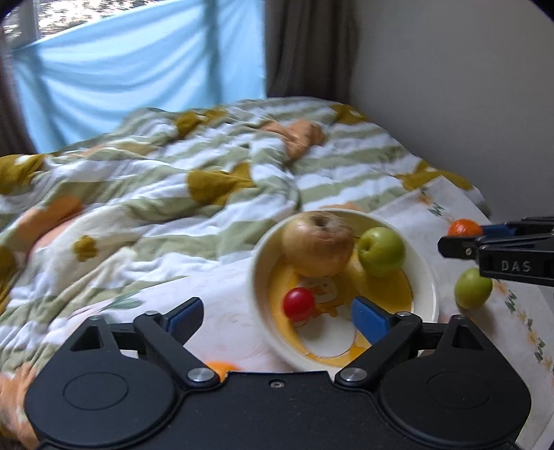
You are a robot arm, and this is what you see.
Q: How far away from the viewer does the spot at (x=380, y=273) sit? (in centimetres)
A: 25.4 centimetres
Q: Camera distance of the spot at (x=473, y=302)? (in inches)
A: 9.0 inches
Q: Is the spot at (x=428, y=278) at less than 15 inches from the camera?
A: yes
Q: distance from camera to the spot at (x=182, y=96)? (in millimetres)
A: 1125 millimetres
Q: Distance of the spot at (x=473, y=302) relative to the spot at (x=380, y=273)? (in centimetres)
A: 12.7 centimetres
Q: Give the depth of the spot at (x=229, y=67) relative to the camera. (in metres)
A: 1.124 metres
